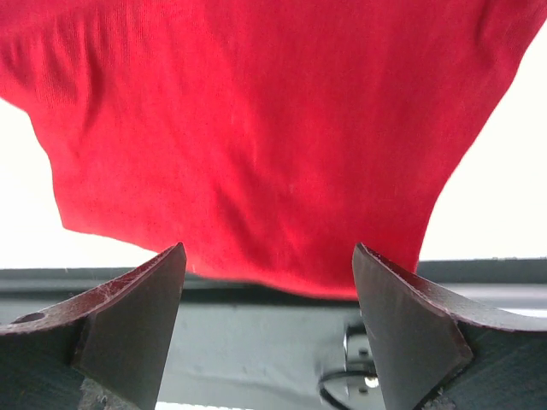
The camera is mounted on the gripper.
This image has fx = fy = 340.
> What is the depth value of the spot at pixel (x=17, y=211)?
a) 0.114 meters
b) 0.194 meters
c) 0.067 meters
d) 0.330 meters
b
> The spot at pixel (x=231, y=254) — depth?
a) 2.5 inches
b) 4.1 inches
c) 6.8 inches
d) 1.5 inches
c
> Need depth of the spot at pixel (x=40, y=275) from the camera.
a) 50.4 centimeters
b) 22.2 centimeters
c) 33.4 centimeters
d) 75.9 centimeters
b
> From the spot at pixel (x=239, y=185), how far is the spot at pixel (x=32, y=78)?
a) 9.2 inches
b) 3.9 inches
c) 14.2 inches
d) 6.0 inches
b
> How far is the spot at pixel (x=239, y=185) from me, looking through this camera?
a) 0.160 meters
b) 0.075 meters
a
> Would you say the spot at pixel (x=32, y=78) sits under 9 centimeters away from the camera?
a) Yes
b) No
b
